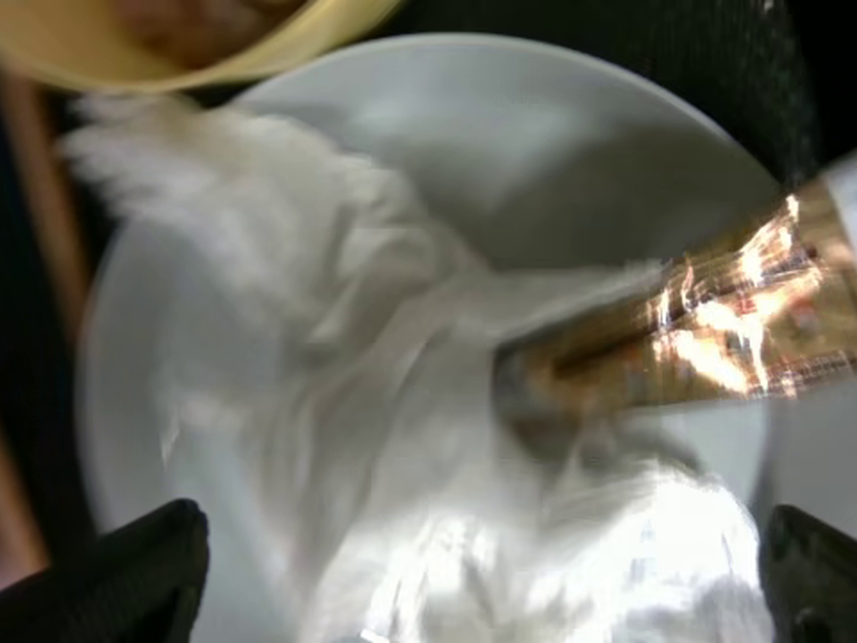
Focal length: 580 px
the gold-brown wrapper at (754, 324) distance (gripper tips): 0.056 meters
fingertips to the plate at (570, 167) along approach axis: 0.063 meters
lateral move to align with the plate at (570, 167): Right: 0.020 meters
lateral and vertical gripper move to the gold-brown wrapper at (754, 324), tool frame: Right: 0.044 meters / up: 0.032 meters
